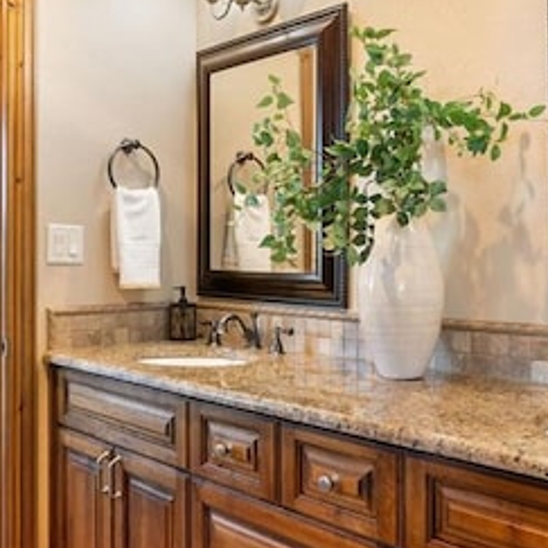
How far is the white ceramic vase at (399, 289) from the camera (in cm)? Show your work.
Edges: (391, 216), (391, 379)
True size ≈ 37.7 cm
Size in pixels = 379 − 216 = 163 px
Focal length ≈ 720 px
Distance from the camera = focal length × true size / size in pixels = 720 × 37.7 / 163 = 166.5 cm
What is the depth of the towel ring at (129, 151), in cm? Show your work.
Edges: (106, 167), (160, 167)
True size ≈ 17.9 cm
Size in pixels = 160 − 106 = 54 px
Distance from the camera = focal length × true size / size in pixels = 720 × 17.9 / 54 = 238.7 cm
